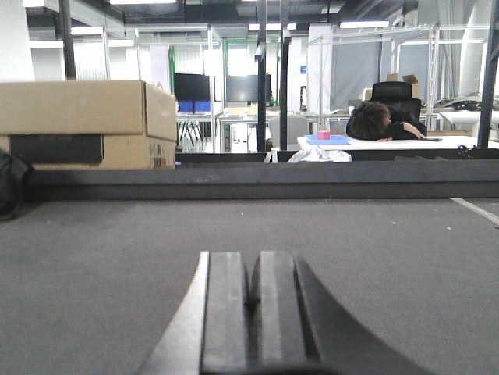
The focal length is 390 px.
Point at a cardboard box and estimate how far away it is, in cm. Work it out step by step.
Location: (130, 115)
Edge pixels: (88, 81), (88, 168)
Apparent size = 168 - 81 = 87 px
Physical size ≈ 20.7 cm
Depth = focal length · physical size / apparent size = 390 · 20.7 / 87 = 92.8 cm
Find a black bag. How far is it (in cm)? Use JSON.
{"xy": [16, 171], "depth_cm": 82.5}
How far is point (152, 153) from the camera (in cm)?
97.4
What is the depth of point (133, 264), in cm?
58.7
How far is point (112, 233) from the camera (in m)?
0.721
